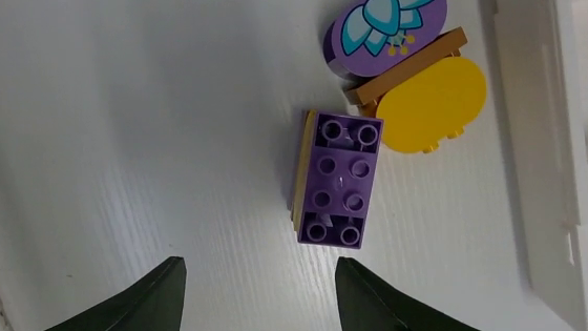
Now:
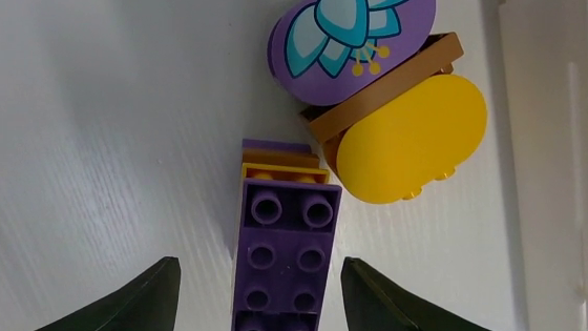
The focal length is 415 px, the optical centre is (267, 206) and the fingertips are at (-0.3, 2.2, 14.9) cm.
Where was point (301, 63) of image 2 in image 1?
[352, 45]
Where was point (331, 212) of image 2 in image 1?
[376, 135]
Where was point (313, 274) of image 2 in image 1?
[363, 182]
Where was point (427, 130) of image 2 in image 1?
[442, 97]
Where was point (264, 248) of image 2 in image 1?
[329, 159]
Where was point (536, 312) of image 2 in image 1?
[534, 258]
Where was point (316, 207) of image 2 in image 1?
[366, 130]
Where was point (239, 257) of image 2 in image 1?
[311, 168]
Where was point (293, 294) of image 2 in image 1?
[347, 199]
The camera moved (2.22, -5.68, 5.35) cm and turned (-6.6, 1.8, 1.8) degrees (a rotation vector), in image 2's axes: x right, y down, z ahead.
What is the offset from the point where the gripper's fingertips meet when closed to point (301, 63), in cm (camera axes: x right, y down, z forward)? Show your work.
Match in image 1: (352, 45)
Lens distortion: small
Corrected for the turn = (352, 45) rotated by (6.6, -1.8, -1.8) degrees = (337, -14)
Shift in y = -14 - 63 = -77 px
Pixels from centre = -14 - 206 = -220 px
Depth = (focal length × move down - pixels from centre × move ahead) / shift = (415 × (-5.68) - (-220) × 5.35) / (-77) = (-2357.2 - (-1177)) / (-77) = -1180.2 / (-77) = 15.3 cm
Right of the camera = (x - centre x) × depth / focal length = (301 - 267) × 15.3 / 415 = 1.3 cm
Down from the camera = (y - centre y) × depth / focal length = (63 - 206) × 15.3 / 415 = -5.3 cm
From the fingertips = (right, down, depth) - fingertips = (1.3, -5.3, 15.3) - (-0.3, 2.2, 14.9) = (1.6, -7.5, 0.4) cm
Is that point where the fingertips would close? no
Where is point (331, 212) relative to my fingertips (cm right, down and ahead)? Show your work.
Match in image 1: (376, 135)
Lens distortion: small
Corrected for the turn = (376, 135) rotated by (6.6, -1.8, -1.8) degrees = (362, 82)
Shift in y = 82 - 212 = -130 px
Pixels from centre = 82 - 206 = -124 px
Depth = (focal length × move down - pixels from centre × move ahead) / shift = (415 × (-5.68) - (-124) × 5.35) / (-130) = (-2357.2 - (-663.4)) / (-130) = -1693.8 / (-130) = 13.0 cm
Right of the camera = (x - centre x) × depth / focal length = (331 - 267) × 13.0 / 415 = 2.0 cm
Down from the camera = (y - centre y) × depth / focal length = (212 - 206) × 13.0 / 415 = 0.2 cm
From the fingertips = (right, down, depth) - fingertips = (2.0, 0.2, 13.0) - (-0.3, 2.2, 14.9) = (2.3, -2.0, -1.9) cm
Is that point where the fingertips would close? no
